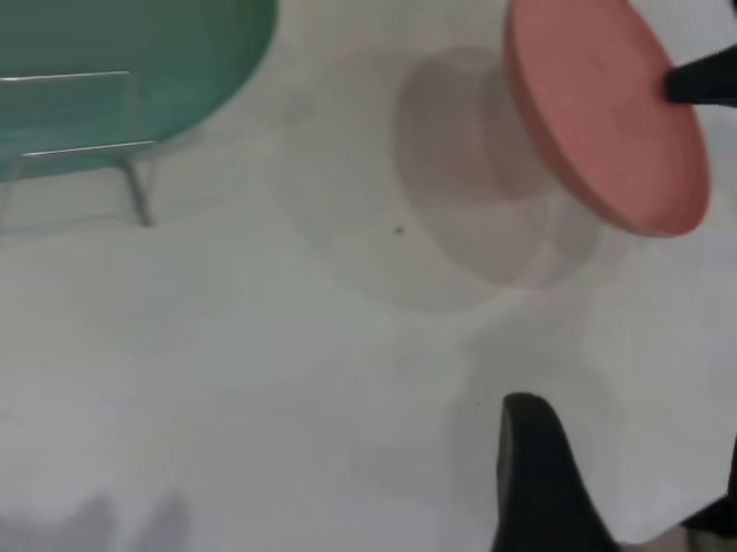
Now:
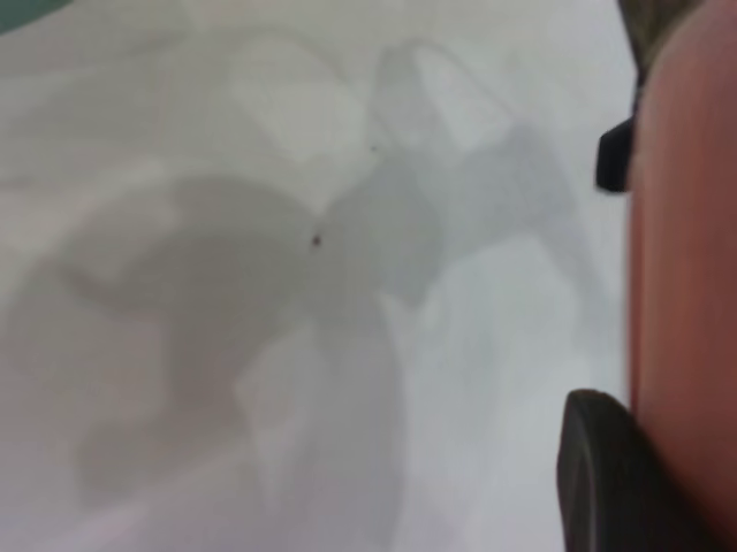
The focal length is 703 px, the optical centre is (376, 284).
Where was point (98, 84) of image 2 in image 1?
[255, 154]
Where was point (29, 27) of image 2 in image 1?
[218, 127]
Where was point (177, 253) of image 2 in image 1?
[300, 245]
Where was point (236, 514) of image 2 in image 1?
[336, 400]
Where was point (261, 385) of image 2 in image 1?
[354, 327]
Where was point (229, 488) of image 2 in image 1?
[331, 384]
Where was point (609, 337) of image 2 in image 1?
[700, 324]
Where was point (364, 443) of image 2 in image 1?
[433, 373]
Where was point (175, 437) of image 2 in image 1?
[297, 349]
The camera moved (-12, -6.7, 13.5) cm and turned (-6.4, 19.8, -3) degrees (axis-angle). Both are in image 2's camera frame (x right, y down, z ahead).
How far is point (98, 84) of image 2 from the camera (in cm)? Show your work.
Same point in image 1: (255, 154)
Lens distortion: small
Corrected for the turn = (255, 154) rotated by (6.4, -19.8, 3) degrees = (-21, 32)
Shift in x = -21 - 98 = -119 px
Pixels from centre = -21 - 376 = -397 px
Depth = (focal length · move right - pixels from centre · move ahead) / shift = (703 · (-12) - (-397) · 13.5) / (-119) = (-8436 - (-5359.5)) / (-119) = -3076.5 / (-119) = 25.9 cm
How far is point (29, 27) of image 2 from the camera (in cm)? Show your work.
Same point in image 1: (218, 127)
Lens distortion: small
Corrected for the turn = (218, 127) rotated by (6.4, -19.8, 3) degrees = (-70, -8)
Shift in x = -70 - 29 = -99 px
Pixels from centre = -70 - 376 = -446 px
Depth = (focal length · move right - pixels from centre · move ahead) / shift = (703 · (-12) - (-446) · 13.5) / (-99) = (-8436 - (-6021)) / (-99) = -2415 / (-99) = 24.4 cm
